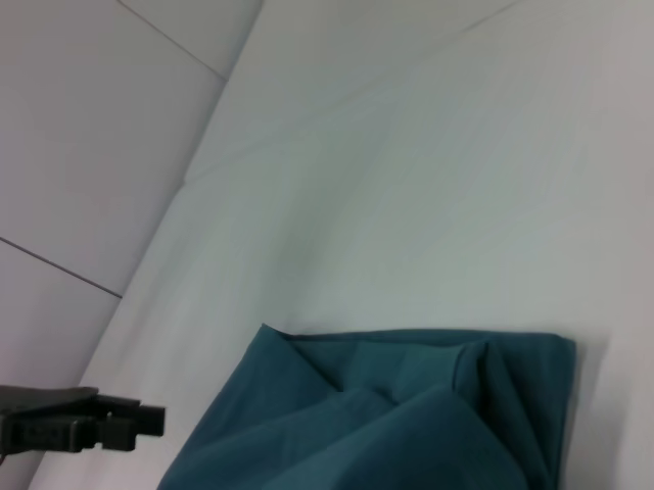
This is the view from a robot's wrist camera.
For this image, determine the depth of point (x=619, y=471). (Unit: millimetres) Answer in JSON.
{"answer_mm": 220}
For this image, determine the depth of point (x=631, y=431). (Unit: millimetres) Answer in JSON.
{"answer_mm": 224}
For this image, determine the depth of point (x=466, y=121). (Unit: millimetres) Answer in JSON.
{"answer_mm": 403}
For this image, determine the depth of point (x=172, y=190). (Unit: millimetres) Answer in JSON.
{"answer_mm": 935}
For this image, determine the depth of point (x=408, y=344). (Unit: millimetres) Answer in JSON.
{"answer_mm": 336}
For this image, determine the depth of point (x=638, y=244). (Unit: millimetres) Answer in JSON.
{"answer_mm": 259}
